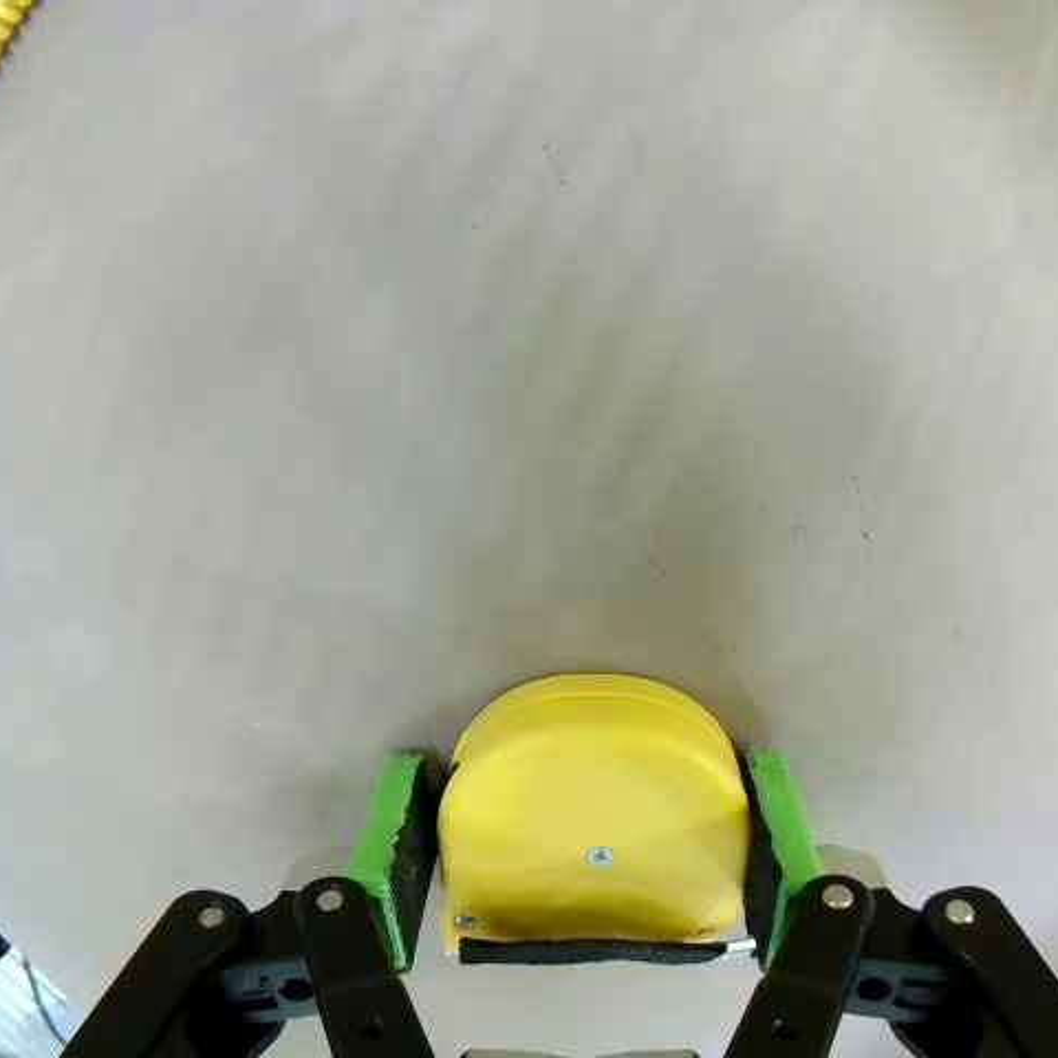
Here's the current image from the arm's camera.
the tape measure at x=596, y=816 z-depth (inches):
5
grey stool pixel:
not in this picture
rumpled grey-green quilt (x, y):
not in this picture
